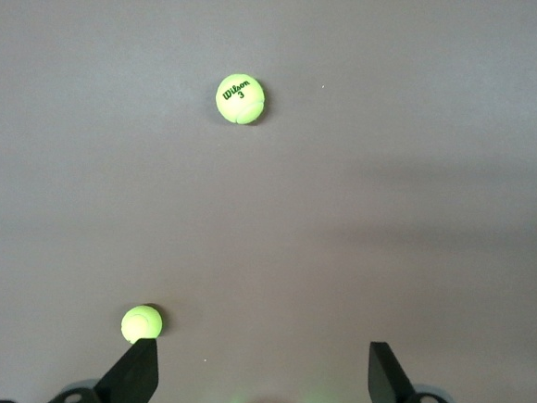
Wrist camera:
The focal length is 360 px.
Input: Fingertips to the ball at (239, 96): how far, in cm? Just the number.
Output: 40.8
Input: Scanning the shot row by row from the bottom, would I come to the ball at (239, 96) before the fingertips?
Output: no
